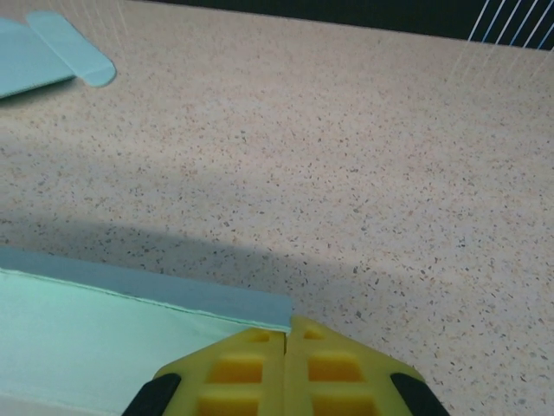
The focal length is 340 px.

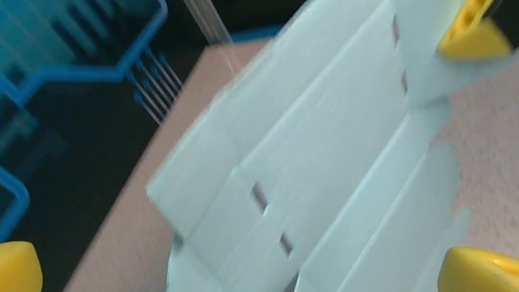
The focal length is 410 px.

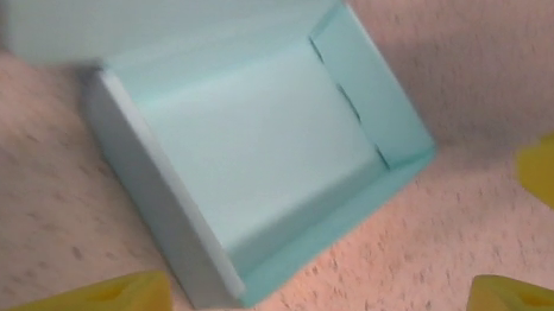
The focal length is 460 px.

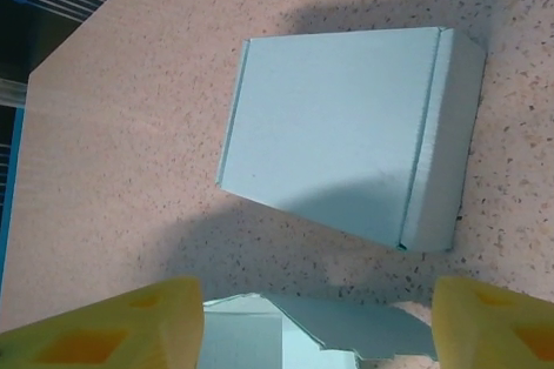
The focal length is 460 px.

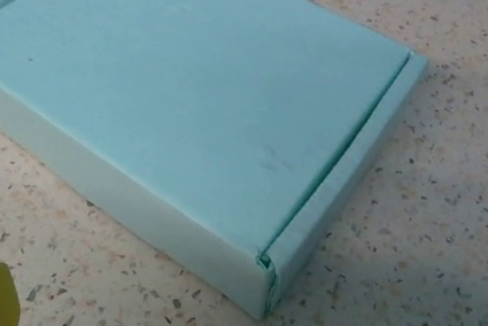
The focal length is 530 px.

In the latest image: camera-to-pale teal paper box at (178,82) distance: 18.0 cm
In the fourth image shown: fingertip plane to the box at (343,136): 14.1 cm
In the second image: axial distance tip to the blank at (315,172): 12.8 cm
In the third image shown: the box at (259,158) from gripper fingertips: 15.6 cm
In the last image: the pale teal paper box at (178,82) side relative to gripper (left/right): left
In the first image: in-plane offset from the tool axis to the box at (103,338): 6.0 cm to the left and 1.5 cm down
